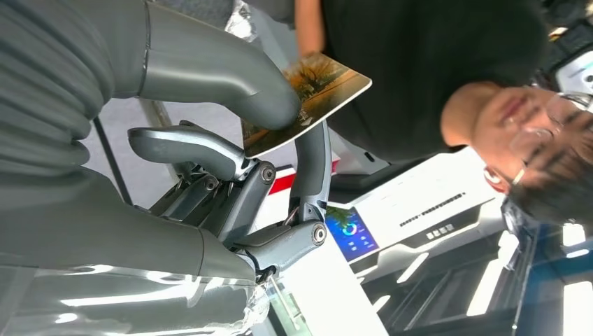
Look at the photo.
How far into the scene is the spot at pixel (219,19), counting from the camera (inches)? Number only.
48.7
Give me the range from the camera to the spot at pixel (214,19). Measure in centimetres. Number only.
123.2
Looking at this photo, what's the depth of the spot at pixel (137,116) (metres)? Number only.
1.605
